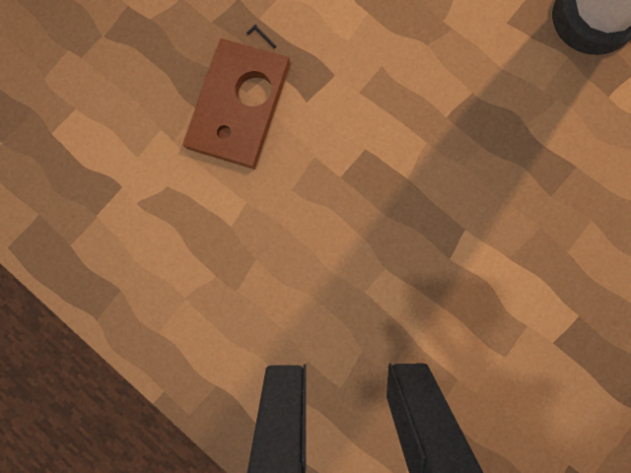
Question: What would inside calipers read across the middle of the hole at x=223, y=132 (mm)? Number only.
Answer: 15

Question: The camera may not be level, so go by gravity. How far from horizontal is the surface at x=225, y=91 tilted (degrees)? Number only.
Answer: 0

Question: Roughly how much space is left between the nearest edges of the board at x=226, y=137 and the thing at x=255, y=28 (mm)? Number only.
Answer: 12

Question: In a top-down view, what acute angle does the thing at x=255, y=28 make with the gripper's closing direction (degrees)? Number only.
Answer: 47

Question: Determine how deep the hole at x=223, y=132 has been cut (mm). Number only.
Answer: 7

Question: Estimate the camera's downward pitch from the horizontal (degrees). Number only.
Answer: 85

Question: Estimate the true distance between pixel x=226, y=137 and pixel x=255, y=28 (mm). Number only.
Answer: 130

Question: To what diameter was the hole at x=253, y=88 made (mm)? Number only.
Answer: 40

